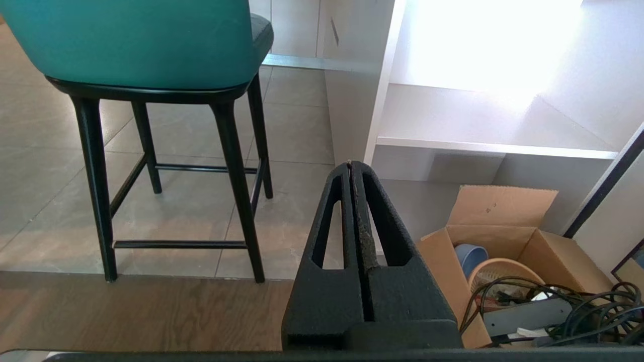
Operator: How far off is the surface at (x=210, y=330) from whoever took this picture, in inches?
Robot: 31.7in.
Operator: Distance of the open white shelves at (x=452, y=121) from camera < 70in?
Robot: Yes.
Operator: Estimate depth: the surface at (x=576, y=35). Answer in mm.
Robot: 849mm.
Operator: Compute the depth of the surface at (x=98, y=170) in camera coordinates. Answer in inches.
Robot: 28.2in.
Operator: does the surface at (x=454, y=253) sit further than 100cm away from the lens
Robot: No.
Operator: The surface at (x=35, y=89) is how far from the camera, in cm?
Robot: 174.1cm.
